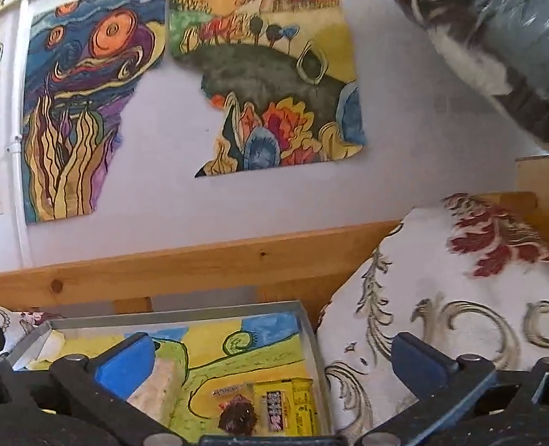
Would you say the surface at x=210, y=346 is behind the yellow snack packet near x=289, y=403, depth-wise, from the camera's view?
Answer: yes
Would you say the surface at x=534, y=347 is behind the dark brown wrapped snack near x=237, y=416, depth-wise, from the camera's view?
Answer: no
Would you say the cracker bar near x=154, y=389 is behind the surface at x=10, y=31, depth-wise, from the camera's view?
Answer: no
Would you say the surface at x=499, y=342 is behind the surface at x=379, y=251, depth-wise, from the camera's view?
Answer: no
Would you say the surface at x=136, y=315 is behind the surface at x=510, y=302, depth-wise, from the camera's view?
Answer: yes
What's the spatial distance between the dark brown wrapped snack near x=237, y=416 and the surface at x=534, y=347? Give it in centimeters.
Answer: Somewhere around 21.5 centimeters.
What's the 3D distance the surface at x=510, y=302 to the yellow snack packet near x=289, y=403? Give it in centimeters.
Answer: About 19.0 centimeters.
